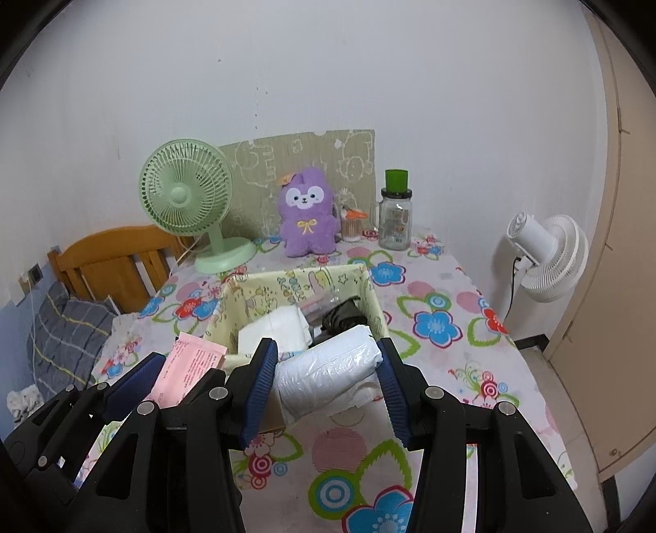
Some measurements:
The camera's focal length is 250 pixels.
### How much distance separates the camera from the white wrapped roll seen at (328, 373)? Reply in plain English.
I'd estimate 105 mm.

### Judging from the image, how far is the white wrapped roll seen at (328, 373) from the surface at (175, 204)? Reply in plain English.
Approximately 475 mm.

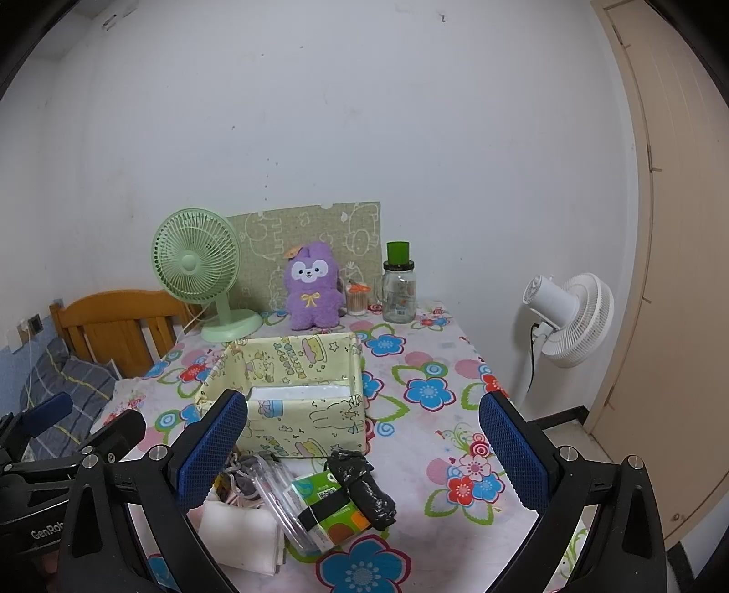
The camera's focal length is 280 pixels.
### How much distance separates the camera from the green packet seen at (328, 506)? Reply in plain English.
I'd estimate 207 mm.

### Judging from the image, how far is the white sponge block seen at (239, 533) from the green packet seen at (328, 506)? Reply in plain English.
Approximately 95 mm.

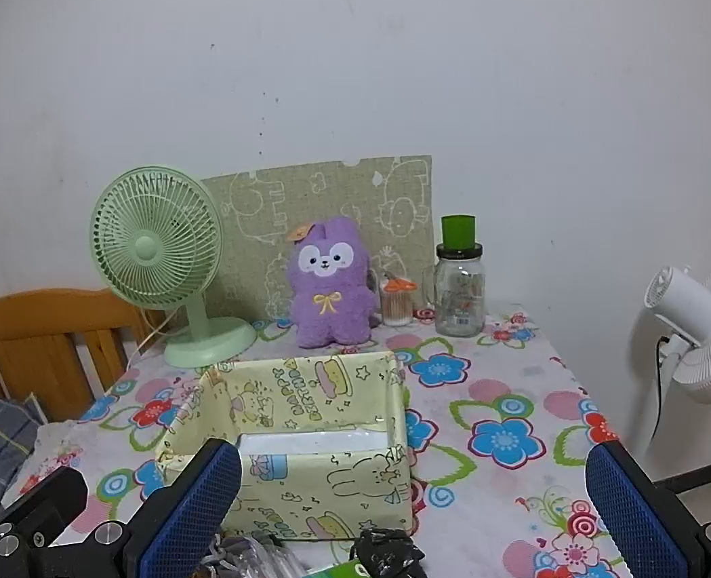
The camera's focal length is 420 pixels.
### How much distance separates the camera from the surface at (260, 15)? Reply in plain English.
I'd estimate 633 mm.

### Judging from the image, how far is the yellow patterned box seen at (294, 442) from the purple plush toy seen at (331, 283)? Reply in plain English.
Approximately 293 mm.

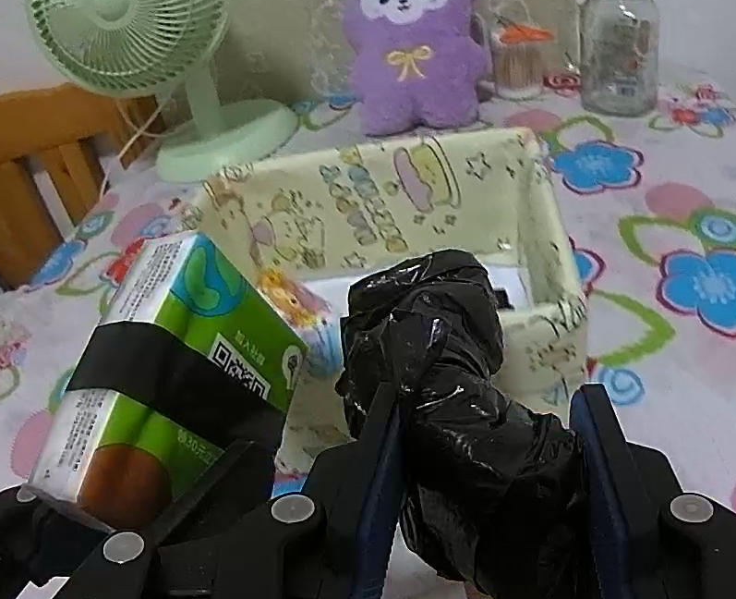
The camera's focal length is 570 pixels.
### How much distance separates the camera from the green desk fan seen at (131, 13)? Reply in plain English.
I'd estimate 421 mm.

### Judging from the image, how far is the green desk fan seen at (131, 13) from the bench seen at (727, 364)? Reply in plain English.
Approximately 517 mm.

